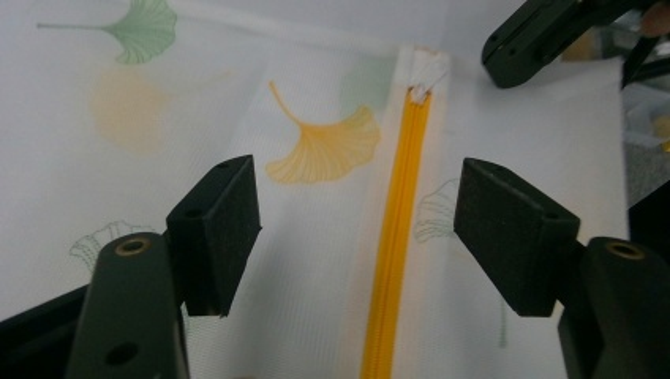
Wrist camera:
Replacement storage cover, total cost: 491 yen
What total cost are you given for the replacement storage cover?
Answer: The total cost is 491 yen.
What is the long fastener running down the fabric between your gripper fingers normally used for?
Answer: It is normally used to open and close something made of fabric, such as a bag or cover.
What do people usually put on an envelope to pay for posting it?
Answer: A postage stamp
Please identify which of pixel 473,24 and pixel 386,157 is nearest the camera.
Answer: pixel 386,157
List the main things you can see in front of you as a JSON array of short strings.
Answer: ["white fabric with a leaf print", "yellow-orange zipper", "black gripper fingers"]
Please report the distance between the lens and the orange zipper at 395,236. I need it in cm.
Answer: 13.2
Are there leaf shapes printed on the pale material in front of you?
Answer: Yes, there are.
